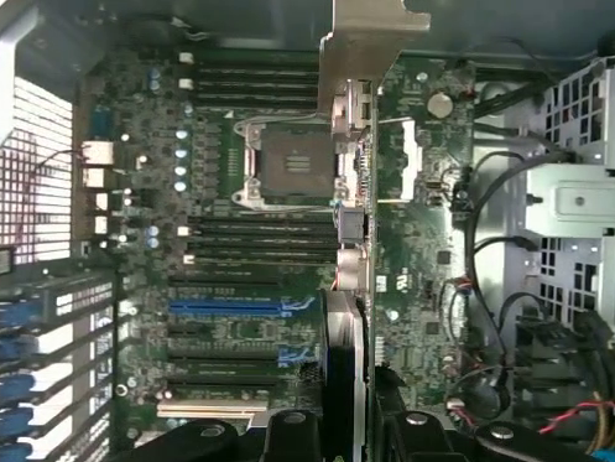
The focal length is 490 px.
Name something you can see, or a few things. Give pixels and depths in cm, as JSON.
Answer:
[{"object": "gpu", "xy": [347, 338], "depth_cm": 13.7}, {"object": "motherboard", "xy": [238, 253], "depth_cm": 39.3}, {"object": "CPU socket", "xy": [287, 161], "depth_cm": 39.2}]

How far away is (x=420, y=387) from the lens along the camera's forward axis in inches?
15.57

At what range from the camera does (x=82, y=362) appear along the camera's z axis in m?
0.340

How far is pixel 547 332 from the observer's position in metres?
0.310

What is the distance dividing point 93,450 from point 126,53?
305mm

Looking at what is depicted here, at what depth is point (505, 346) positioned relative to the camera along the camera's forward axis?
386 millimetres

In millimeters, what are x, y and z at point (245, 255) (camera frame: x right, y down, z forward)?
(-49, 20, 393)

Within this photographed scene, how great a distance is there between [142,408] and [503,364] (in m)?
0.288

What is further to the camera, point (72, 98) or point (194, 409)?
point (194, 409)

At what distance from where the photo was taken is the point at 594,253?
12.82 inches

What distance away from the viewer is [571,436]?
318mm

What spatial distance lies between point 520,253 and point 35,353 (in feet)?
1.201

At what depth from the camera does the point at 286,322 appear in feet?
1.298

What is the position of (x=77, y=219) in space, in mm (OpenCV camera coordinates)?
(-170, -8, 366)

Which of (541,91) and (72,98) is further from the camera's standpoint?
(541,91)

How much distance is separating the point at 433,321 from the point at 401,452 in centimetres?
31.8

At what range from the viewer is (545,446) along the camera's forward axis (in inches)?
3.63

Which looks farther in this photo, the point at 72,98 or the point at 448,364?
the point at 448,364
